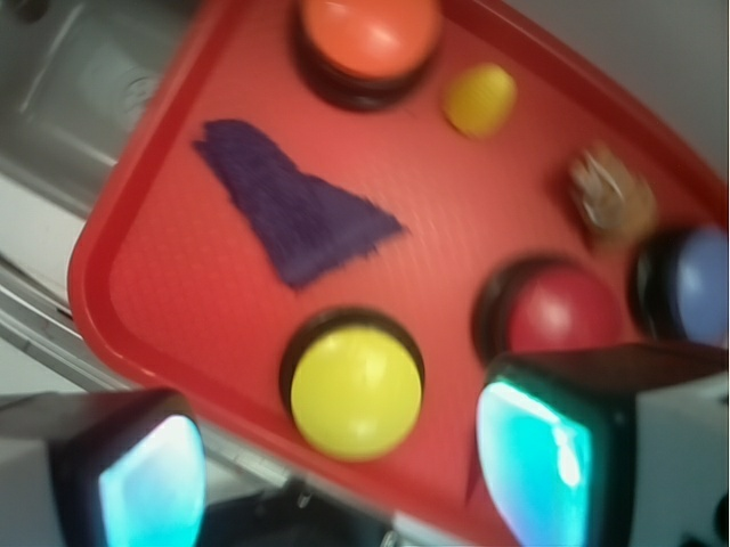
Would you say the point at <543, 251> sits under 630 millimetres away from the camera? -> yes
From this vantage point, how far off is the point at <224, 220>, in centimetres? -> About 24.0 centimetres from the camera.
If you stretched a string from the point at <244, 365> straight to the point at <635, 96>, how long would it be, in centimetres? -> That's roughly 33.0 centimetres.
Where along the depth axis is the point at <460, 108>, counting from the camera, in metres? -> Depth: 0.241 metres.
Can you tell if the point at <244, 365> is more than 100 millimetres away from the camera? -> yes
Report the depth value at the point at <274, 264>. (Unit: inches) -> The point at <274, 264> sits about 9.6 inches away.
